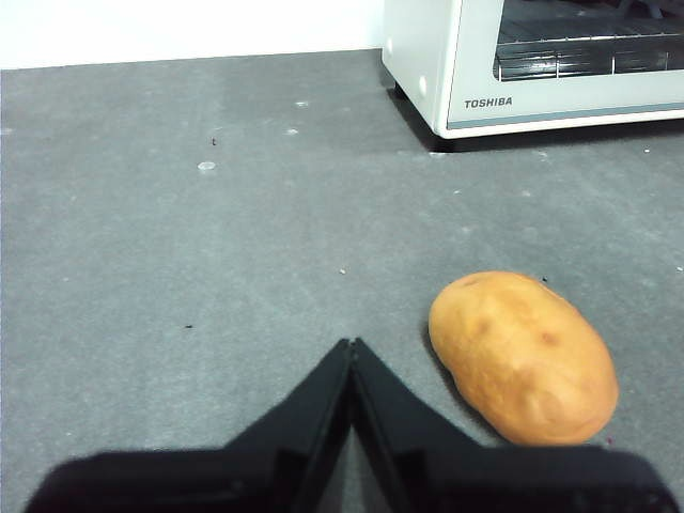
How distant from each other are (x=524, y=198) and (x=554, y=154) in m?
0.09

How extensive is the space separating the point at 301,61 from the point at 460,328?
0.54 m

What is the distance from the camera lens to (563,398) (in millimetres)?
185

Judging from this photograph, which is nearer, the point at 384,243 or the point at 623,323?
the point at 623,323

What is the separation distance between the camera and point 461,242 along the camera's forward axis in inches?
13.21

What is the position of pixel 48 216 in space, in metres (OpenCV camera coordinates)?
(-0.224, -0.030, 0.362)

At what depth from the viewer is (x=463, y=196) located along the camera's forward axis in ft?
1.25

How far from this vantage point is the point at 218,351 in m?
0.26

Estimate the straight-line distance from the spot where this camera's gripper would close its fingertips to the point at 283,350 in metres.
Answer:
0.14

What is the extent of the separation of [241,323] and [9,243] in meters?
0.19

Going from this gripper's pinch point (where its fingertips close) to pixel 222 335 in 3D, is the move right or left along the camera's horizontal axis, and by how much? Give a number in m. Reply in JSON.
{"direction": "left", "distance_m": 0.072}

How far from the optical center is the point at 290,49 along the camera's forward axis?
0.70 metres

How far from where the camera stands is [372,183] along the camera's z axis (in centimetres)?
40.0

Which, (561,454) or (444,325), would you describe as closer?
(561,454)

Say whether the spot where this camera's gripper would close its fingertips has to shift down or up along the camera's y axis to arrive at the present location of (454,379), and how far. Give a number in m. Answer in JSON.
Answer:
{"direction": "down", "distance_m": 0.028}

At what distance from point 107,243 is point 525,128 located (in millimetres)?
342

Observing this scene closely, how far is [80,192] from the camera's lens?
0.39 metres

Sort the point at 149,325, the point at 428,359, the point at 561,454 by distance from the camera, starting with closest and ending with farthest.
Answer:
the point at 561,454 → the point at 428,359 → the point at 149,325

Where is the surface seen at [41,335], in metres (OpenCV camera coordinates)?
(-0.171, 0.043, 0.270)

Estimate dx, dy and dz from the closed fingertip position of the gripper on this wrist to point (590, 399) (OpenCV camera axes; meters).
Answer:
(0.090, 0.024, 0.063)

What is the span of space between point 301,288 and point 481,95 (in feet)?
0.73

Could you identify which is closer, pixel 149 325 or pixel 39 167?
pixel 149 325

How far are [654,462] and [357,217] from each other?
229 mm

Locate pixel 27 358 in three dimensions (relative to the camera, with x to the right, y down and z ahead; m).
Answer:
(-0.170, 0.054, 0.257)

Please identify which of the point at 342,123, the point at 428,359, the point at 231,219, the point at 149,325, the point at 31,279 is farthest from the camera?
the point at 342,123

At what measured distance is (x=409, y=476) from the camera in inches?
2.43

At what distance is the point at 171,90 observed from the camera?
22.48 inches
